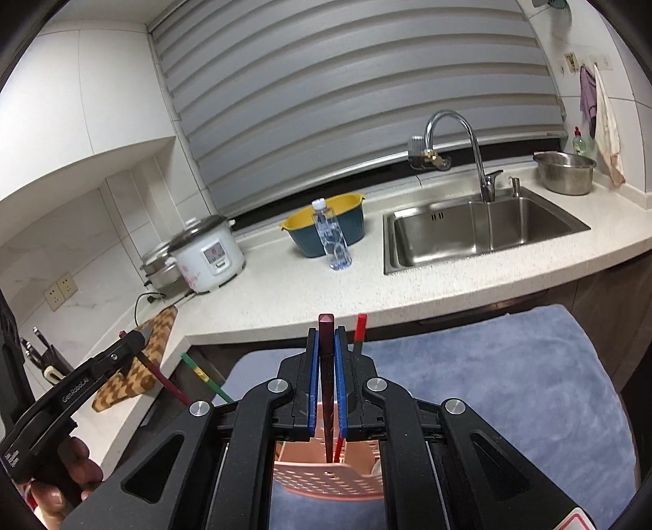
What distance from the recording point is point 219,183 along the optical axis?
1.032m

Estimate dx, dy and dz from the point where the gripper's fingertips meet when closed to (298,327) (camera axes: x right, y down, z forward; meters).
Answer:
(-0.060, 0.072, 0.379)

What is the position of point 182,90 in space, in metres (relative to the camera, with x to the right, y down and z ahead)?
(-0.679, -0.859, 0.801)

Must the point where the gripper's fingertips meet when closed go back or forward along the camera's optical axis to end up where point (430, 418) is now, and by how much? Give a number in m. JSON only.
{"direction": "back", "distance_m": 0.065}

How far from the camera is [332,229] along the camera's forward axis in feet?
1.977

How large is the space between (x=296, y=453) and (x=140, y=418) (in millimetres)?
489

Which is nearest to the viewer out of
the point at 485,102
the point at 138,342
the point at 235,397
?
the point at 138,342

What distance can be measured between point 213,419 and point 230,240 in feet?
2.798

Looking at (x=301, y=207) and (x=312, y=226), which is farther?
(x=301, y=207)

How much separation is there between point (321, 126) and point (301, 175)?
0.701 feet

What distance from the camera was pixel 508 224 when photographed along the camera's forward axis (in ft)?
2.349

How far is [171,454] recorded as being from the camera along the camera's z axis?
0.047 metres

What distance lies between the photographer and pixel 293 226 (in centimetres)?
82.3

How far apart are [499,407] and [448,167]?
2.915ft

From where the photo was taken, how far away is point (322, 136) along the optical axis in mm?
862

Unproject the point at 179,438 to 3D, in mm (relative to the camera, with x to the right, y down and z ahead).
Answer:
(-42, 46, 51)

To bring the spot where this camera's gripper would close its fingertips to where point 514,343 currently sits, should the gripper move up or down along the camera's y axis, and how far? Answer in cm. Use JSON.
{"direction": "down", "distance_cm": 7.3}

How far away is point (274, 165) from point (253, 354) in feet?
2.468

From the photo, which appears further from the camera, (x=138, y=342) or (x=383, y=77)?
(x=383, y=77)

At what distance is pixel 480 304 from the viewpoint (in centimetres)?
39.8

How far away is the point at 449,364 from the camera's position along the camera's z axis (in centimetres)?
34.0

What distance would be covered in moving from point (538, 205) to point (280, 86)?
3.334 ft

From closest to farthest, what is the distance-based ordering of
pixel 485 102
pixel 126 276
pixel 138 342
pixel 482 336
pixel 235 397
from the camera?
pixel 138 342, pixel 482 336, pixel 235 397, pixel 485 102, pixel 126 276

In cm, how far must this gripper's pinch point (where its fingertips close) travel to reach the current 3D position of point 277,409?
6.2

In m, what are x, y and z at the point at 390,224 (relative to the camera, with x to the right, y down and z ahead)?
(0.204, -0.161, 0.798)

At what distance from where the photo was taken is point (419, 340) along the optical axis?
1.352 ft

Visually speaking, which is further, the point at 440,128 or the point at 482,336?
the point at 440,128
